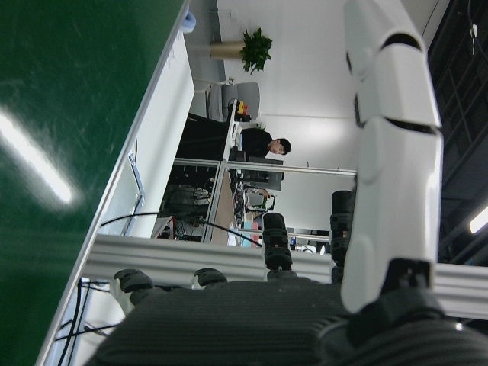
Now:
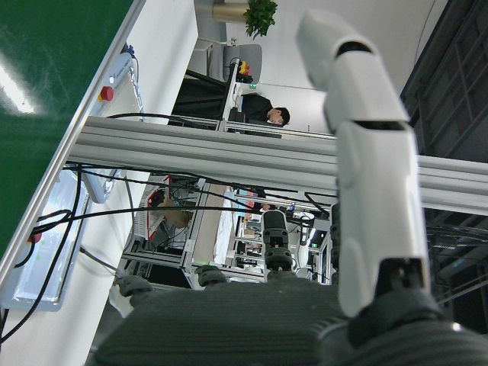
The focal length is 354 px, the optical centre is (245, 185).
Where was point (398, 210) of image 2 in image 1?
moved
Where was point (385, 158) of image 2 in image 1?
moved
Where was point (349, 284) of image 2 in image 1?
on the gripper
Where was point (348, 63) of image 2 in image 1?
moved
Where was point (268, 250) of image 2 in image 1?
on the gripper
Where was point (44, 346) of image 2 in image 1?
out of view
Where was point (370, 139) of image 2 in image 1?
moved
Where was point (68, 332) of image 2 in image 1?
out of view
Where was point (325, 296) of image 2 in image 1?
on the gripper
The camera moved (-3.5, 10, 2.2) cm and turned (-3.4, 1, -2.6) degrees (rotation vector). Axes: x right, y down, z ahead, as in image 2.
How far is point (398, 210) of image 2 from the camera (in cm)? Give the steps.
In image 1: it moved, so can't triangulate
Depth ≈ 7.7 cm
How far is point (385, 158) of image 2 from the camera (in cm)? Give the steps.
In image 1: it moved, so can't triangulate
Depth ≈ 8.1 cm
